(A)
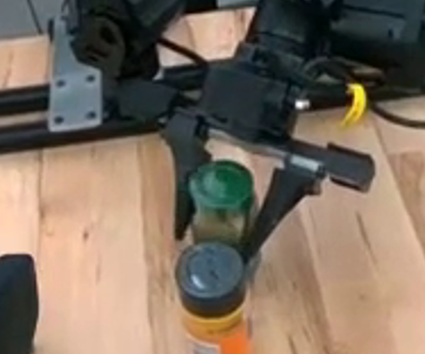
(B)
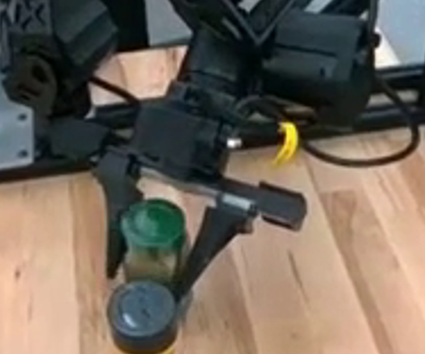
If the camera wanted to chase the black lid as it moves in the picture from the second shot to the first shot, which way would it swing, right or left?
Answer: right
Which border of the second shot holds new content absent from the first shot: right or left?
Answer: right
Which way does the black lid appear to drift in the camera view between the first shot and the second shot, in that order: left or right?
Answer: left
